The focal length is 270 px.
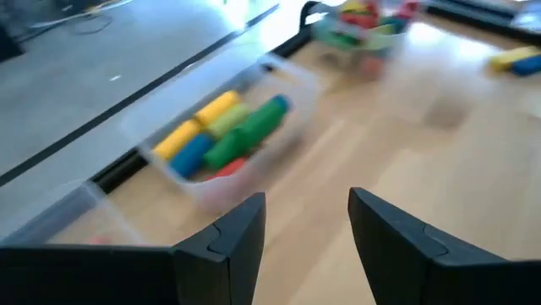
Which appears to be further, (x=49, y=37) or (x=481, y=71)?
(x=49, y=37)

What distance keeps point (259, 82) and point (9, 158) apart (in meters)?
1.767

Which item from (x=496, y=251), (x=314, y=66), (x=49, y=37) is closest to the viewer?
(x=496, y=251)

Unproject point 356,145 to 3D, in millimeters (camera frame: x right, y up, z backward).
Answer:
(112, 13, -367)

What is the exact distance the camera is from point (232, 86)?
40.0cm

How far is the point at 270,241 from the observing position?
0.960ft

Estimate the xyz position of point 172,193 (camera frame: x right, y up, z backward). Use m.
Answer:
(-0.122, -0.046, -0.331)

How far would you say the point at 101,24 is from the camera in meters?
2.270

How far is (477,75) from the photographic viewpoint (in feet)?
1.454

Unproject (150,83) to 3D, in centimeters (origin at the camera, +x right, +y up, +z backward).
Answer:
(-80.7, 47.3, -179.7)

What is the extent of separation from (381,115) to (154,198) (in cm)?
32.8

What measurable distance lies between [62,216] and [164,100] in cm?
17.2

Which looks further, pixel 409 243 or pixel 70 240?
pixel 70 240

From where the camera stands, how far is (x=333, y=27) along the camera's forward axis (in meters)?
0.412

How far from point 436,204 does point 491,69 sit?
299mm

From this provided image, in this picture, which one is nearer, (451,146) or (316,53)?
(451,146)

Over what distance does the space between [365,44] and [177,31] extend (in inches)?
84.40

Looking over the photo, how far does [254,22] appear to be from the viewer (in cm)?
223.5

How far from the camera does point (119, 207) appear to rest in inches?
12.69

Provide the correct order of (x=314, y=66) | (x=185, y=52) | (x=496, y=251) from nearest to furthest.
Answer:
(x=496, y=251) < (x=314, y=66) < (x=185, y=52)

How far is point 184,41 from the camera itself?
208.5 centimetres

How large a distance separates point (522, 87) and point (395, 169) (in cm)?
28.0

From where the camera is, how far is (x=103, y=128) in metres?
1.581
